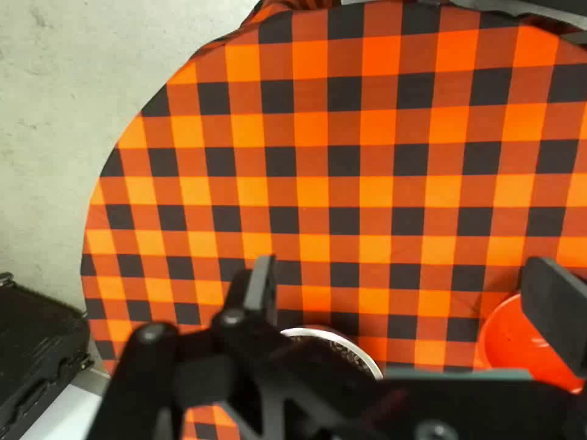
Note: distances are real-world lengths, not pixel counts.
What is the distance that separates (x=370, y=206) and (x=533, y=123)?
0.209 m

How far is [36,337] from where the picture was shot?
66.29 inches

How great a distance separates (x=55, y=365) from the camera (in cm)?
170.3

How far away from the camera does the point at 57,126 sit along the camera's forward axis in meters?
1.490

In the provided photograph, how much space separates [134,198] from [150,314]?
0.649 ft

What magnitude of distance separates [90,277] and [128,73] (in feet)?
2.761

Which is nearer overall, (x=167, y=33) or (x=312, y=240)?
(x=312, y=240)

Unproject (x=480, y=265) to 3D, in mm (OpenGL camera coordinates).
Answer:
(242, -59, -570)

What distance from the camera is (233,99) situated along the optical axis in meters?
0.563

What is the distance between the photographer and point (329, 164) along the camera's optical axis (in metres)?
0.565

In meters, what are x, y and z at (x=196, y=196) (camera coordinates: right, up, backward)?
(-0.133, 0.033, -0.627)

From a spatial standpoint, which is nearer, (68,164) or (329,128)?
(329,128)

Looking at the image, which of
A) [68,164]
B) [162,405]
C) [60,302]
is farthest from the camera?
[60,302]

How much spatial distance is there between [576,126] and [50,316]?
6.028ft

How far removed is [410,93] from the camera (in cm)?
51.0

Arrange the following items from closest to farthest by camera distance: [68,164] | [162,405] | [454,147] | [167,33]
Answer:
[162,405] → [454,147] → [167,33] → [68,164]

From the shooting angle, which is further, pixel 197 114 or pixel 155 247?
pixel 155 247

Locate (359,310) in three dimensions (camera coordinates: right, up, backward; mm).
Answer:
(95, -129, -637)

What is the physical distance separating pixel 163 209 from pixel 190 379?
1.853ft

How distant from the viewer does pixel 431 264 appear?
0.585 m

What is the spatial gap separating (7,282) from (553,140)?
6.413ft

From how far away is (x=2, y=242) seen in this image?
1.745 meters

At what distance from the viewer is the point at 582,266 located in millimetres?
539
